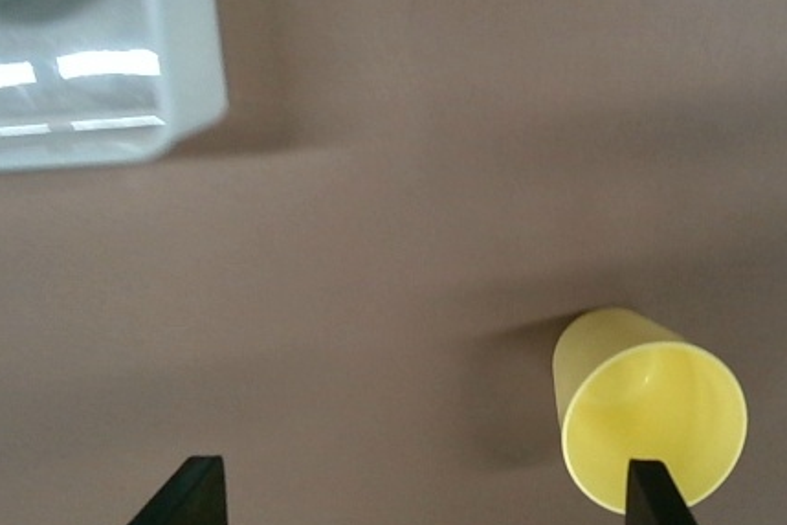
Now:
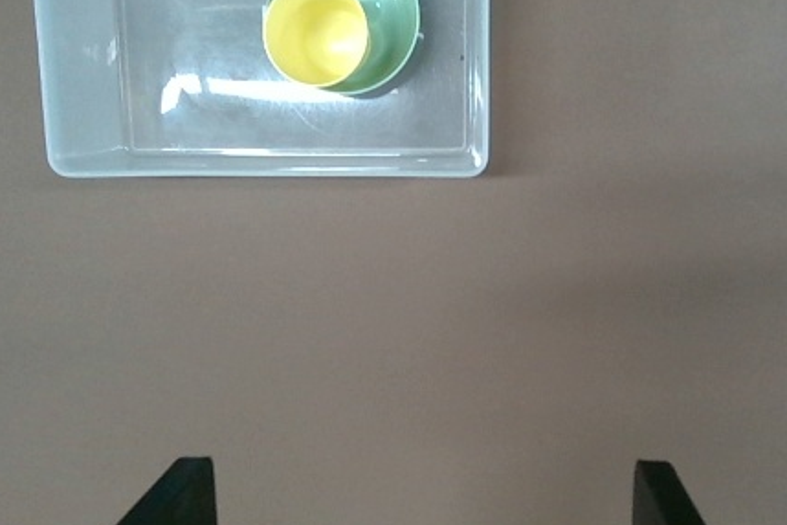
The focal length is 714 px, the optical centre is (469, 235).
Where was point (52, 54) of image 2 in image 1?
out of view
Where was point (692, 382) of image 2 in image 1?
hidden
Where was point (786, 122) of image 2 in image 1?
[786, 21]
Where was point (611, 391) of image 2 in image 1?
[518, 507]
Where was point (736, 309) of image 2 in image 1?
[719, 354]
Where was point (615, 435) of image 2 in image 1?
out of view
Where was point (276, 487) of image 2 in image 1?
out of view
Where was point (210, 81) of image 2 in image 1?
out of view
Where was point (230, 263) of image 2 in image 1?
out of view
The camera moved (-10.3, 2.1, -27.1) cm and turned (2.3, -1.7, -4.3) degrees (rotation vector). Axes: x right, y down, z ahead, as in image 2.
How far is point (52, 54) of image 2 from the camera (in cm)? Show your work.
Same point in image 1: out of view, so can't triangulate
Estimated depth ≈ 52.0 cm
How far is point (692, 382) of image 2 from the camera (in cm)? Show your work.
Same point in image 1: hidden, so can't triangulate
Estimated depth ≈ 64.3 cm
